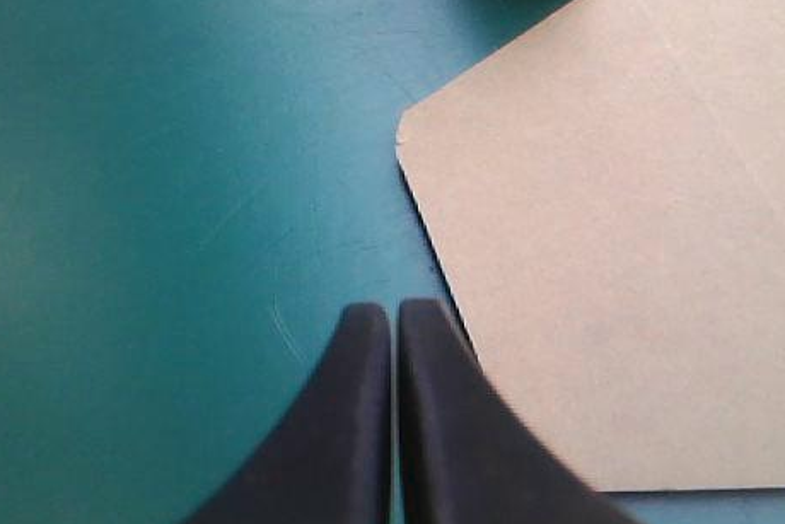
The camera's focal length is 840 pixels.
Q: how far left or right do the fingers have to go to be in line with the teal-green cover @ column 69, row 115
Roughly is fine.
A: left 10 cm
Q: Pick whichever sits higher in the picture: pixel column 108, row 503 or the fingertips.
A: the fingertips
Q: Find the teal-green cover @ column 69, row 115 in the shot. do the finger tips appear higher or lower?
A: lower
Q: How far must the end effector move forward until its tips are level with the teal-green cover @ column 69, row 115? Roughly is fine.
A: 17 cm
